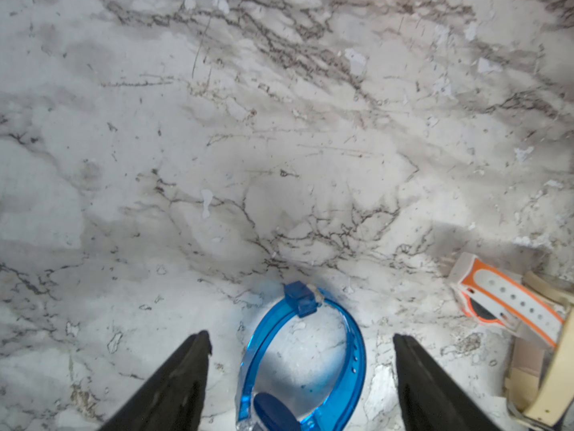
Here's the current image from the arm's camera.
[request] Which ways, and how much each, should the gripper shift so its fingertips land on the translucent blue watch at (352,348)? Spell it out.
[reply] Three centimetres right; five centimetres down; four centimetres forward.
